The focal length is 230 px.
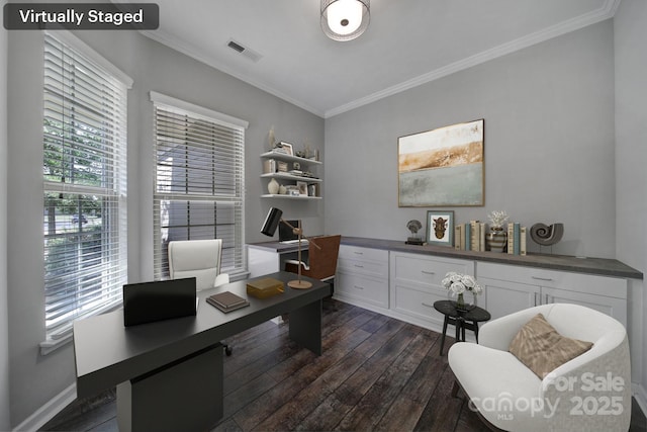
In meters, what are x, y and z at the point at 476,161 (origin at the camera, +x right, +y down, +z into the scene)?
(1.82, -0.65, 2.72)

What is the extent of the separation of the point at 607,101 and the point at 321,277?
318 centimetres

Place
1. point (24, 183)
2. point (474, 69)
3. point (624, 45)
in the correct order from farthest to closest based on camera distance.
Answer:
point (474, 69) > point (624, 45) > point (24, 183)

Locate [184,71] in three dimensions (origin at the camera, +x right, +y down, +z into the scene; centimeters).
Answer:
(-154, -160, 254)

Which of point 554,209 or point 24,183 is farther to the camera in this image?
point 554,209

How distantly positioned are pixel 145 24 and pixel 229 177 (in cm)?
162

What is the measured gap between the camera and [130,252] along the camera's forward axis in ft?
6.99

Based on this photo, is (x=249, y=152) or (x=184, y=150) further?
(x=249, y=152)

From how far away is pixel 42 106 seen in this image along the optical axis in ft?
4.67

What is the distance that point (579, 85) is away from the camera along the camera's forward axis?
218 cm

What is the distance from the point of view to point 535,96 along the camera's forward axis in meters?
2.39

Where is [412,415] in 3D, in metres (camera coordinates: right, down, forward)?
(0.57, 1.27, 1.47)

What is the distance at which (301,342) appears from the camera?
221 cm

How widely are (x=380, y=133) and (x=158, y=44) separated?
2.88m

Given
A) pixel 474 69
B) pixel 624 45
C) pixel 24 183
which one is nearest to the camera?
pixel 24 183

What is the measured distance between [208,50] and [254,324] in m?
2.93

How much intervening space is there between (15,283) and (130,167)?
1178mm

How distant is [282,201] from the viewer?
3.58 metres

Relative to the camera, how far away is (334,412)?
149cm

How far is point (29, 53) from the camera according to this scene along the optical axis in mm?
1360

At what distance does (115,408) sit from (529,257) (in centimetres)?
348

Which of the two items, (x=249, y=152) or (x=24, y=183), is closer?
(x=24, y=183)

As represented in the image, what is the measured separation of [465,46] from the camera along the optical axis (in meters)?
2.51
